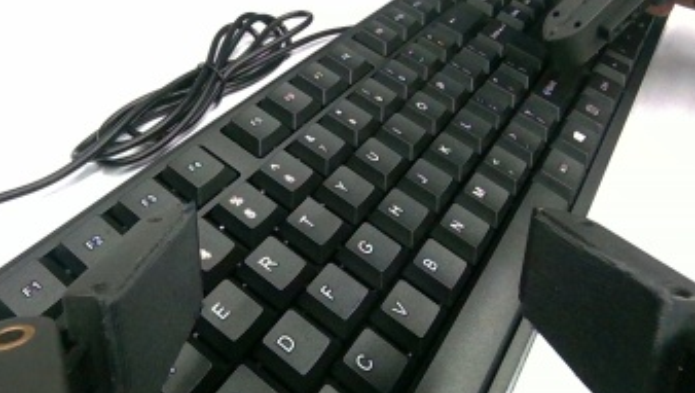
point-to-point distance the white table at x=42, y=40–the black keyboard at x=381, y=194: 17.2 cm.
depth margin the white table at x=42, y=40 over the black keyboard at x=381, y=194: 4.2 cm.
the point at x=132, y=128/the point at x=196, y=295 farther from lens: The point at x=132, y=128.
